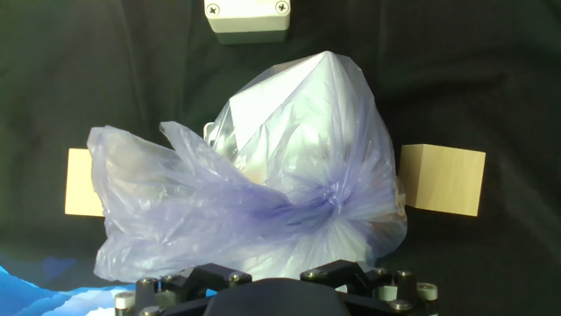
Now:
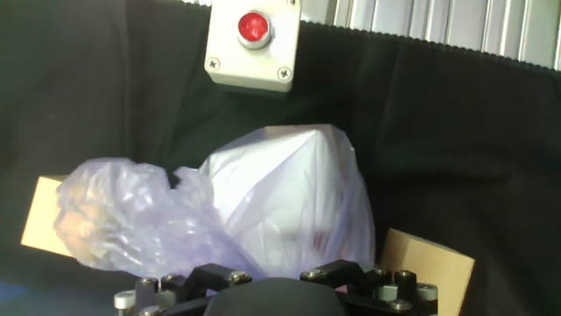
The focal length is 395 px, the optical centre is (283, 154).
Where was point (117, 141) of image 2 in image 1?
[132, 109]
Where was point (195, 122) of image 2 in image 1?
[202, 78]
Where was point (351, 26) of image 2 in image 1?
out of view
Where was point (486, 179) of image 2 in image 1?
[485, 83]
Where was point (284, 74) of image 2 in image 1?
[282, 7]
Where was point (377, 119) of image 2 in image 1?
[374, 45]
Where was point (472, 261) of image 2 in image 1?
[484, 154]
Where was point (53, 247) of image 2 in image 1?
[94, 211]
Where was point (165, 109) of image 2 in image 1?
[171, 70]
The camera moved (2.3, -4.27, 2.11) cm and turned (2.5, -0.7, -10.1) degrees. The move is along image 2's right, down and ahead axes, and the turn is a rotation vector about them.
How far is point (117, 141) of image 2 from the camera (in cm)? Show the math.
Match in image 1: (132, 109)
Lens distortion: small
Corrected for the turn = (132, 109) rotated by (-2.5, 0.7, 10.1) degrees = (147, 101)
Shift in y = 101 - 141 = -40 px
Pixels from centre = 101 - 154 = -53 px
Depth = (focal length * move down - pixels from centre * move ahead) / shift = (395 * (-4.27) - (-53) * 2.11) / (-40) = (-1686.65 - (-111.83)) / (-40) = -1574.82 / (-40) = 39.4 cm
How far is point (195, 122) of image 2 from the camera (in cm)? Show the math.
Match in image 1: (202, 78)
Lens distortion: small
Corrected for the turn = (202, 78) rotated by (-2.5, 0.7, 10.1) degrees = (221, 83)
Shift in y = 83 - 122 = -39 px
Pixels from centre = 83 - 154 = -71 px
Depth = (focal length * move down - pixels from centre * move ahead) / shift = (395 * (-4.27) - (-71) * 2.11) / (-39) = (-1686.65 - (-149.81)) / (-39) = -1536.84 / (-39) = 39.4 cm
